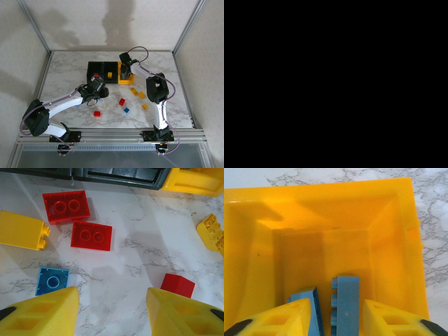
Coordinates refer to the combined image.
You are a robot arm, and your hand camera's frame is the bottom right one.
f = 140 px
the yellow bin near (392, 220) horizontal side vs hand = Right.
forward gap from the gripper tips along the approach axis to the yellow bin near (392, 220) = 0.9 inches.
